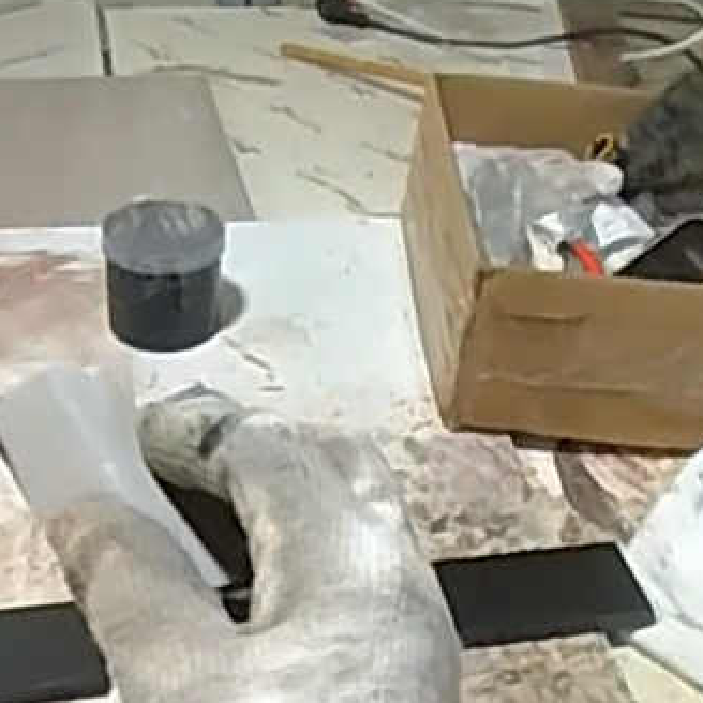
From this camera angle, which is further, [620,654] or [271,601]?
[620,654]

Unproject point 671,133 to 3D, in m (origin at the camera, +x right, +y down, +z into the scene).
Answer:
(0.251, -0.170, 0.999)

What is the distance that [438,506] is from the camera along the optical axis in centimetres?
78.0

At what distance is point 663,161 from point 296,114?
0.439 metres

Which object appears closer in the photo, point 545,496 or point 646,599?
point 646,599

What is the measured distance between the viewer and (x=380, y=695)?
0.267 meters

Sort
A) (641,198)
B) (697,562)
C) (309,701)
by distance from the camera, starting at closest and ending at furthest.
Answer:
1. (309,701)
2. (697,562)
3. (641,198)

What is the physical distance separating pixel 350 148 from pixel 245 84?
17.1 centimetres

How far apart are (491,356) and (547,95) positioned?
329 millimetres

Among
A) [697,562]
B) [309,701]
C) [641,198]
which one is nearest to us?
[309,701]

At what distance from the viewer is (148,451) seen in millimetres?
323

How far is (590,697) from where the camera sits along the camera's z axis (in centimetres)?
67.0

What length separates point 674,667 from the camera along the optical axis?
699mm

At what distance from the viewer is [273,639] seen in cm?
27.1

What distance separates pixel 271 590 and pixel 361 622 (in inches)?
0.84

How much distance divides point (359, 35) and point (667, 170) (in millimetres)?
564

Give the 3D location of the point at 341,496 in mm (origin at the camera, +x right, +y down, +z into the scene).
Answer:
(-2, 32, 292)

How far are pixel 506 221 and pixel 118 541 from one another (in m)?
0.631

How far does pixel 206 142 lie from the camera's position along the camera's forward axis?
1.273 meters

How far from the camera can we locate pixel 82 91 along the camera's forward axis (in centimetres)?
130.7

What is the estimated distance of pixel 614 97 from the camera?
1.046 metres

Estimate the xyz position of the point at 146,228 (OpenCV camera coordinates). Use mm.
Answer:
(-144, -87, 911)

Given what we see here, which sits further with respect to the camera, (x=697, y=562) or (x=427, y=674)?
(x=697, y=562)
